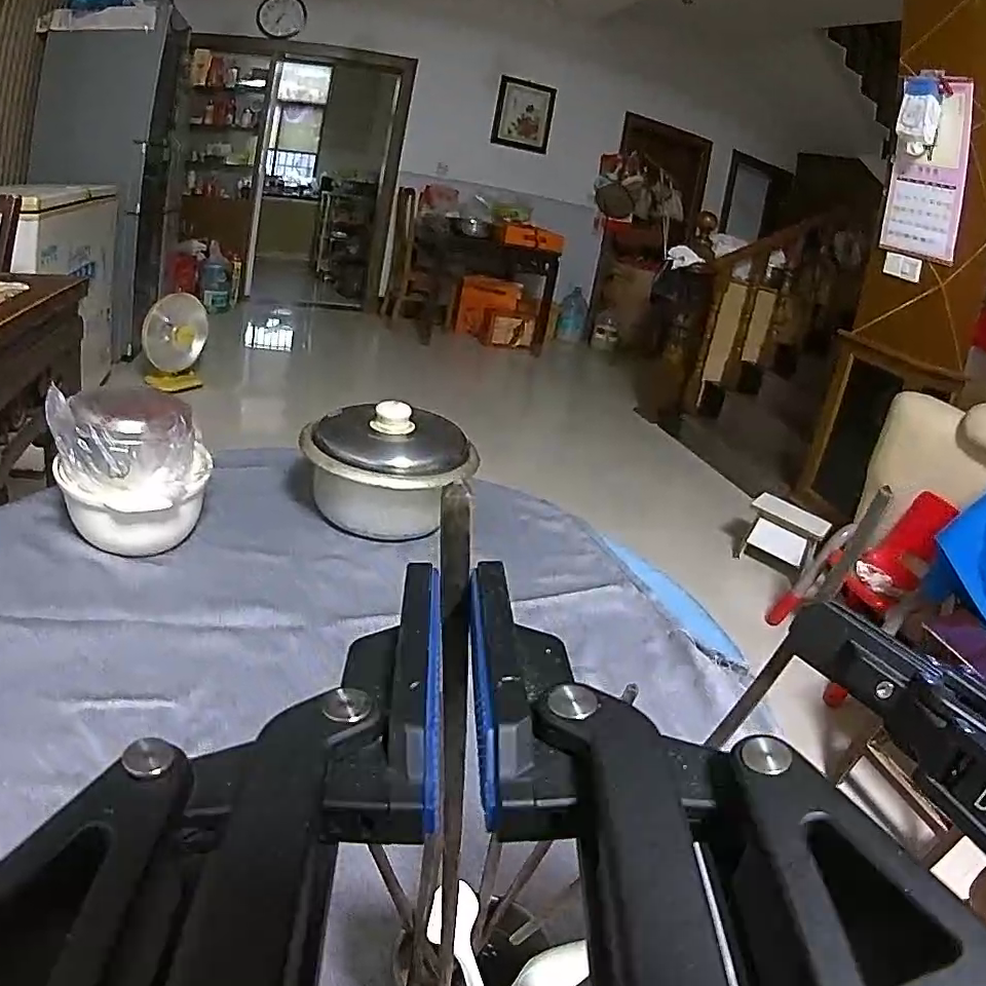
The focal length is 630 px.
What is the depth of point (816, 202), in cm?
500.3
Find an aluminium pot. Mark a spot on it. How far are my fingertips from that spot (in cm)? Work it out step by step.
Where the fingertips would meet: pixel (441, 583), depth ≈ 13.1 cm
Aluminium pot: pixel (384, 461), depth ≈ 71.9 cm
Ahead = object depth - fingertip depth = 71.9 - 13.1 = 58.8 cm
Right of the fingertips ≈ -6.6 cm
Down from the fingertips ≈ 1.4 cm
Distance = √(ahead² + right² + down²) = √(58.8² + (-6.6)² + 1.4²) = 59.2 cm
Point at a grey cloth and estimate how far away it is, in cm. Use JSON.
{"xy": [65, 652], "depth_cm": 45.9}
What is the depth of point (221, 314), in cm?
410.2
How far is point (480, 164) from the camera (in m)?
4.73
